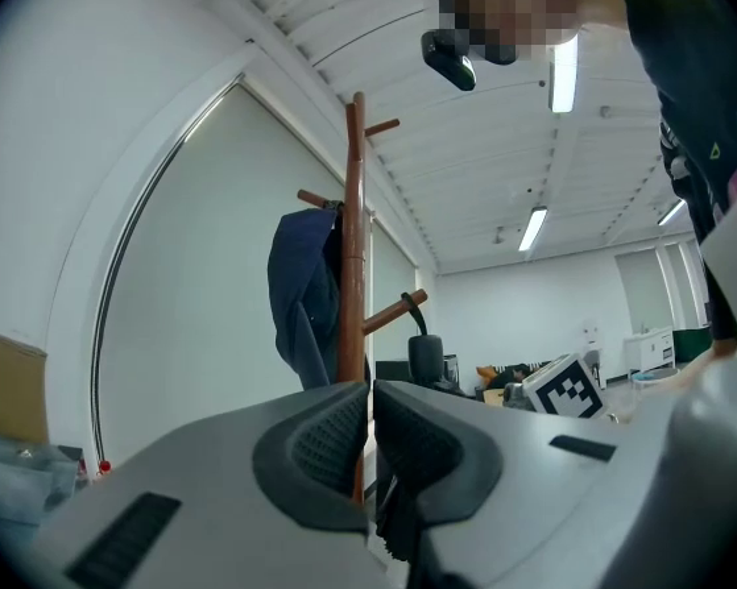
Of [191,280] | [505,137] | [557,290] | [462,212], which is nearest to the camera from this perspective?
[191,280]

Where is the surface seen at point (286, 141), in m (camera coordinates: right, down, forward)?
(-0.592, -1.092, 1.149)

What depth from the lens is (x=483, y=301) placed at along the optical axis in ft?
12.90

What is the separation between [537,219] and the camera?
2.02 metres

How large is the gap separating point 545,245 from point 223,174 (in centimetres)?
511.9

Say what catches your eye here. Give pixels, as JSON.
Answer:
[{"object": "long white ceiling strip lights", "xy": [564, 73]}]

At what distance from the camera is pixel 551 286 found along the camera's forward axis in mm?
3314

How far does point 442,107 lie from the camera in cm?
125.9

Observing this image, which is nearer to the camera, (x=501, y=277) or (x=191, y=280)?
(x=191, y=280)

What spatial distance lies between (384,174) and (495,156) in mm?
1263

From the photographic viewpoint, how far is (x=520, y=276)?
12.067ft

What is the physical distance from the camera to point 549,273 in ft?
11.11

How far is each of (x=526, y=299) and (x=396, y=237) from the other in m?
3.15

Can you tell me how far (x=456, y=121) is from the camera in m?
1.38

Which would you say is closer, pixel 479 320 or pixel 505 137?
pixel 505 137

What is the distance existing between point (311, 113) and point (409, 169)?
1.24 meters

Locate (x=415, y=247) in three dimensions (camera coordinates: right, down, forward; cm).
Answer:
(81.5, -81.4, 330.1)

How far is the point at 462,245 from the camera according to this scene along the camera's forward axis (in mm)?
3624
